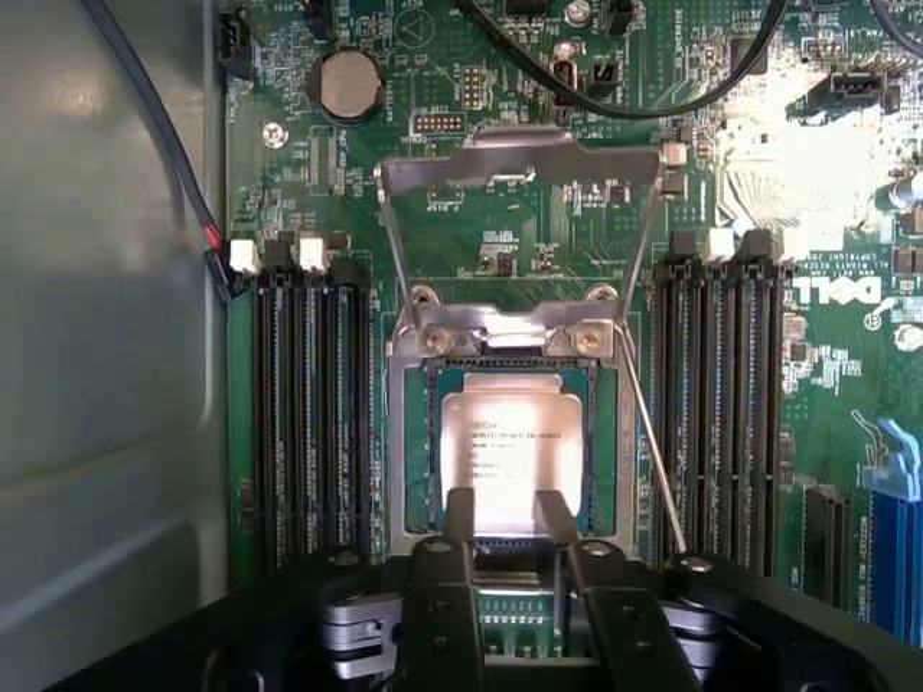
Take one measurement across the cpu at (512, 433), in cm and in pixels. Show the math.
Real size ≈ 5.0 cm
Edges: (512, 374), (512, 537)
Apparent size = 537 - 374 = 163 px
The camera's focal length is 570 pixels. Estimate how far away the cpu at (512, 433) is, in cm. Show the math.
Depth = focal length · real size / apparent size = 570 · 5.0 / 163 = 17.5 cm
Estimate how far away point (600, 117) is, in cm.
17.5
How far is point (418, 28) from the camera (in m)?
0.178
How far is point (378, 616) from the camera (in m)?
0.095
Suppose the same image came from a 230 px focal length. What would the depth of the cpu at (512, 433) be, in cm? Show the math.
Depth = focal length · real size / apparent size = 230 · 5.0 / 163 = 7.1 cm
